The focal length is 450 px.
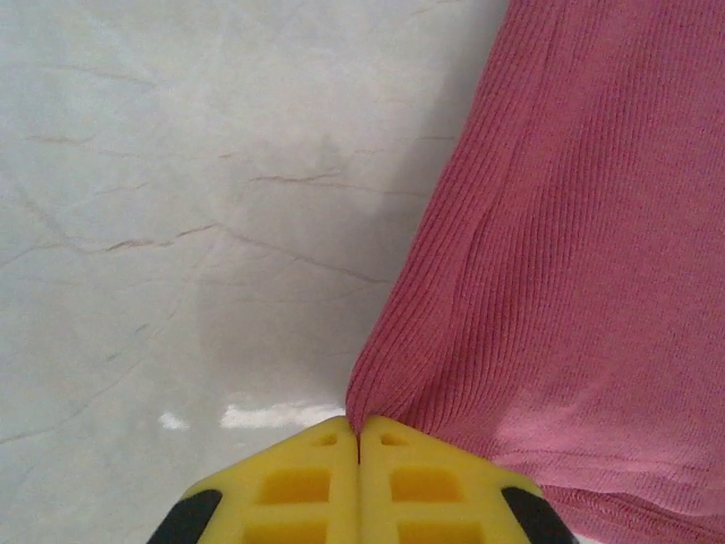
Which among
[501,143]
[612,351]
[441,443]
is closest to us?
[441,443]

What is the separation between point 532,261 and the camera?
118 millimetres

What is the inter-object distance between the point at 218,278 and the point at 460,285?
6.3 centimetres

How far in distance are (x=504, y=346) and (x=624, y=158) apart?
0.199 feet

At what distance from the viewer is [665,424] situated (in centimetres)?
13.5

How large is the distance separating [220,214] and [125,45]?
1.76 inches

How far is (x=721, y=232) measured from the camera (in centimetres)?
13.0

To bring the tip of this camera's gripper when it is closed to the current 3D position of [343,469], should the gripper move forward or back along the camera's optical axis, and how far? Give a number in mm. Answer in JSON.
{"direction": "back", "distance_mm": 24}

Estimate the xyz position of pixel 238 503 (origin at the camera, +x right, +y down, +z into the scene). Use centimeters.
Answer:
(-1.6, 3.1, 6.0)

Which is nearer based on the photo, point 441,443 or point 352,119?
point 441,443

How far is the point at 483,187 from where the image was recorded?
0.11 m

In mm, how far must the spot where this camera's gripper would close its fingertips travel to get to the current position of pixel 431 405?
28

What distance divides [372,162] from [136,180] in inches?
2.35

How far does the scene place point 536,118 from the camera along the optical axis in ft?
0.36

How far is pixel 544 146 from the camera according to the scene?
0.11 metres

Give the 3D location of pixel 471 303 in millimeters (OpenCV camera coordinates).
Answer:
(30, 8, 115)

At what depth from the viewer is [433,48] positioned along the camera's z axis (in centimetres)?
11.5

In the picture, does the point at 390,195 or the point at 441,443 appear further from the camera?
the point at 390,195

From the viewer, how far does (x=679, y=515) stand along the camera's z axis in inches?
5.78

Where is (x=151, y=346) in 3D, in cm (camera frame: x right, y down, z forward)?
(-5.4, 1.9, 11.8)

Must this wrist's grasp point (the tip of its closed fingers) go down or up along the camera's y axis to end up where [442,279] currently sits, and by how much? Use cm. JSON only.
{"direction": "up", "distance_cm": 3.4}

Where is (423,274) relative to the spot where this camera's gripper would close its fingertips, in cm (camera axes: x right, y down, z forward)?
(1.5, -3.5, 1.1)

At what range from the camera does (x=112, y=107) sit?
0.11 m

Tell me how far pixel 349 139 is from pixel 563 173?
0.188ft

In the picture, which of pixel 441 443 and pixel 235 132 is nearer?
pixel 441 443

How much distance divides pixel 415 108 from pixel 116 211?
0.08 metres

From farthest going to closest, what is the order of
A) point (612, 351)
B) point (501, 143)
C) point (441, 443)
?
point (612, 351) > point (501, 143) > point (441, 443)
